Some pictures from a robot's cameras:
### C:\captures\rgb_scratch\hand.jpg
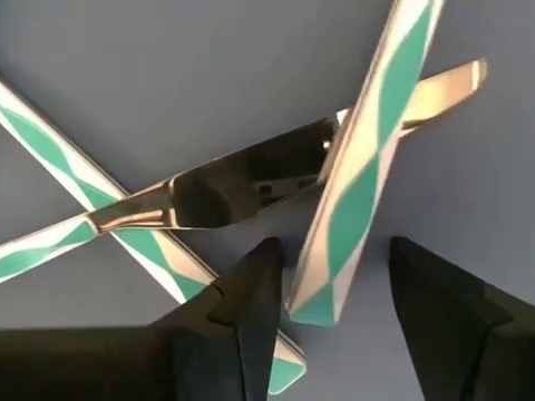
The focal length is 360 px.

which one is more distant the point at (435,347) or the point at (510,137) The point at (510,137)
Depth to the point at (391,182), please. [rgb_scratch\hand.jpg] Around 10 cm
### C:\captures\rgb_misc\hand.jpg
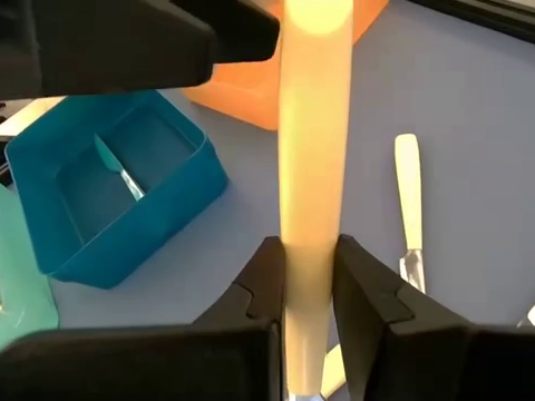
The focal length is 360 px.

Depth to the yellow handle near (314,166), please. Around 10 cm
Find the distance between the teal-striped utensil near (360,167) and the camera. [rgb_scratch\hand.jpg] Around 8 cm
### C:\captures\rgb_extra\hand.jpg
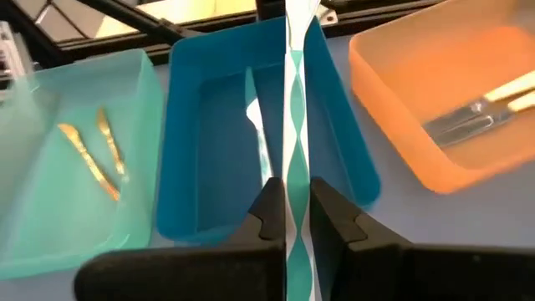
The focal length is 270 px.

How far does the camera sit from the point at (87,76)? Around 37 cm
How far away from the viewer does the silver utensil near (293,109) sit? Around 10 cm
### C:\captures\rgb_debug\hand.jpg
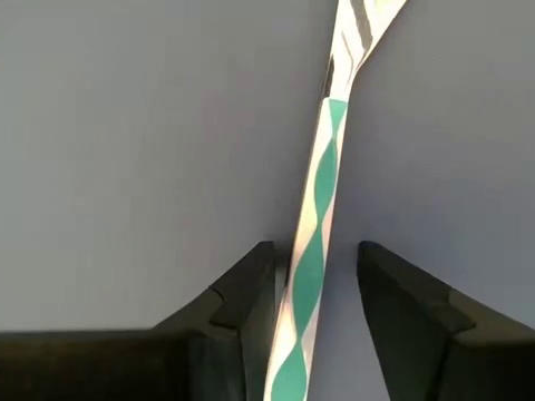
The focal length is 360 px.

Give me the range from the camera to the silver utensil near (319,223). Around 10 cm
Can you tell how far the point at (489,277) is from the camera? Around 10 cm
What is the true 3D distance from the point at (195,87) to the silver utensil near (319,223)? Around 5 cm
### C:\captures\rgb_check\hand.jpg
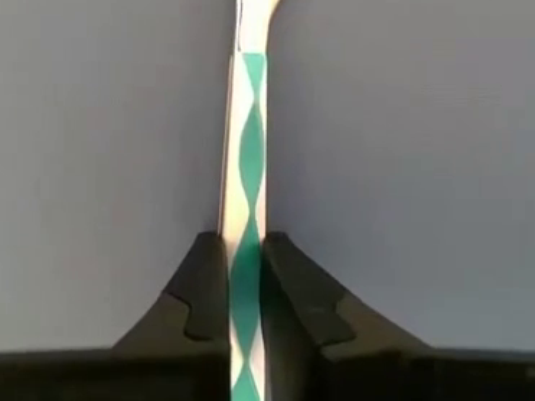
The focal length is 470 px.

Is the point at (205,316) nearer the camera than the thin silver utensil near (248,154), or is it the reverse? The point at (205,316)
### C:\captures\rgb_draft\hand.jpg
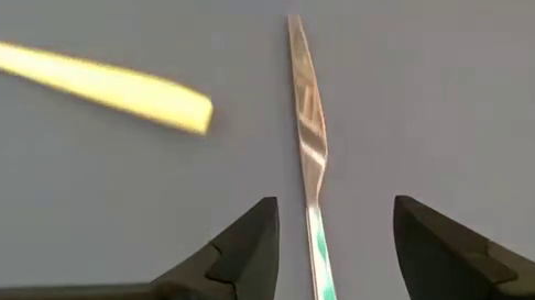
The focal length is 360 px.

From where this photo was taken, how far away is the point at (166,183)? Around 20 cm
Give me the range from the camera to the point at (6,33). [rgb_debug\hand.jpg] Around 11 cm
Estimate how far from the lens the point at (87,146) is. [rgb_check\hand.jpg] Around 11 cm
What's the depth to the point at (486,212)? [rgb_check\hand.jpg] Around 11 cm
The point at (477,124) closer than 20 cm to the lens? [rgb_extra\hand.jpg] Nope
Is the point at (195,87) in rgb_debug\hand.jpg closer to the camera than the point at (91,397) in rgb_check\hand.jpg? Nope
